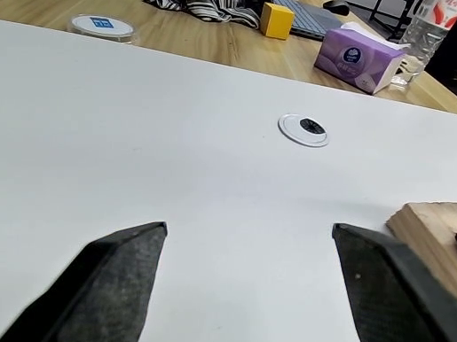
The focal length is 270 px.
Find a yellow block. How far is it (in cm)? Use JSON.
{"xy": [276, 19], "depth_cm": 50.3}
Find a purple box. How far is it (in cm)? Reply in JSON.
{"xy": [357, 59], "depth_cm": 43.1}
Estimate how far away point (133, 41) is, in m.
0.380
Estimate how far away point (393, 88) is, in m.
0.505
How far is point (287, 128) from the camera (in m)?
0.299
